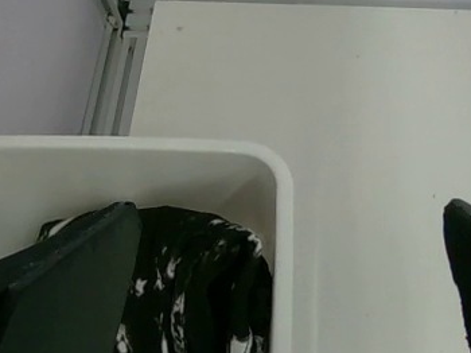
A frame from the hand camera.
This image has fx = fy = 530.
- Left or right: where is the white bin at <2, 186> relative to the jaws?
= left
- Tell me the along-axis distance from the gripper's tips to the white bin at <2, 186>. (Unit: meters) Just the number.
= 0.174
